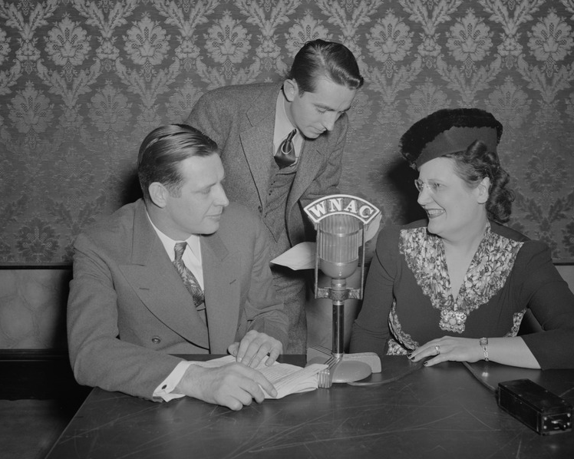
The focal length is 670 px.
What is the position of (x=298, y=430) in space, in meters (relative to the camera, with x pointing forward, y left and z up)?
(1.69, -0.03, -0.50)

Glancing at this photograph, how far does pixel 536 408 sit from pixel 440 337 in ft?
2.78

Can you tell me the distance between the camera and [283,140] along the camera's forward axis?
3.09 meters

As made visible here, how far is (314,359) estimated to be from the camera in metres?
2.12

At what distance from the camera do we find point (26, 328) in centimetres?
426

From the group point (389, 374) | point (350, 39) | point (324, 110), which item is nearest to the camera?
point (389, 374)

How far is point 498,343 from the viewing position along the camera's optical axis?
6.85 feet

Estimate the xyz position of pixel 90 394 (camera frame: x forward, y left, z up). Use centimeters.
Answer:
(195, 56, -47)

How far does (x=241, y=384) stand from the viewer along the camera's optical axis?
1808 millimetres

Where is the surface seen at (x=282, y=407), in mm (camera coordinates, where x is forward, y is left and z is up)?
(1812, 13, -474)

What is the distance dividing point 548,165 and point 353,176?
3.74ft

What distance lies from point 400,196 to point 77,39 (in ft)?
6.85

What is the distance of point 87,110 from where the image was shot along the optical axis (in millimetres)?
3853

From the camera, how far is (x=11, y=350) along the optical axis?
427 centimetres

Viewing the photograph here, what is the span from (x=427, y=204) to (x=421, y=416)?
3.05ft

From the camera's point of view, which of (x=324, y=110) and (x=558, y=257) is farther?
(x=558, y=257)

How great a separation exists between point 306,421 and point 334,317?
0.39m

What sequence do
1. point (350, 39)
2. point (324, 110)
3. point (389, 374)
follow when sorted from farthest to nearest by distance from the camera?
1. point (350, 39)
2. point (324, 110)
3. point (389, 374)

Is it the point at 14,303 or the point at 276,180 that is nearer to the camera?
the point at 276,180

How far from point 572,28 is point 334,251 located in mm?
2398

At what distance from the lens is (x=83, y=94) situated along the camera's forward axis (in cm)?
383

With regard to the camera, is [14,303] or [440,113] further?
[14,303]

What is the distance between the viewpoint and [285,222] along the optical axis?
11.0ft
